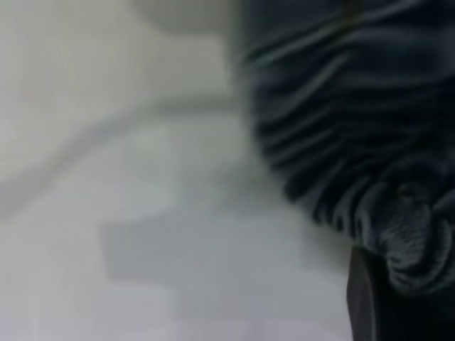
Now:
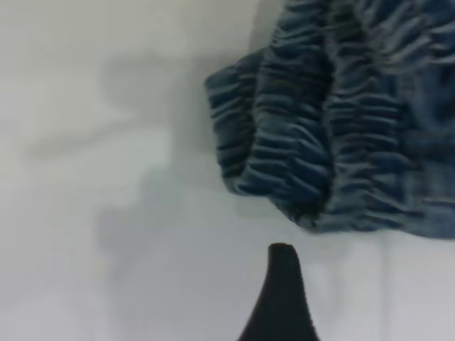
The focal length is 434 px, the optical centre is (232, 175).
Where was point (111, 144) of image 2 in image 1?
out of view
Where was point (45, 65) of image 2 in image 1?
out of view
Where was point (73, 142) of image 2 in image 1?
out of view
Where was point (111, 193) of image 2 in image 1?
out of view
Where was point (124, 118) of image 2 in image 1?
out of view
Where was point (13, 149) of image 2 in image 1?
out of view
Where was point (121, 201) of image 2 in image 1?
out of view
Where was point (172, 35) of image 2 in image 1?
out of view
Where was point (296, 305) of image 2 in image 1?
on the gripper
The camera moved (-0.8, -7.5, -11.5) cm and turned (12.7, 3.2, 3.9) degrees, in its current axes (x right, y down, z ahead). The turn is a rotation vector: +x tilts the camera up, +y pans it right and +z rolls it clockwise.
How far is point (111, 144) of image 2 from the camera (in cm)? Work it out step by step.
Match in image 1: out of view, so can't triangulate
Estimated depth ≈ 23.1 cm
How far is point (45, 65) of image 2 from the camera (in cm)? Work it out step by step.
Match in image 1: out of view, so can't triangulate
Estimated depth ≈ 22.4 cm
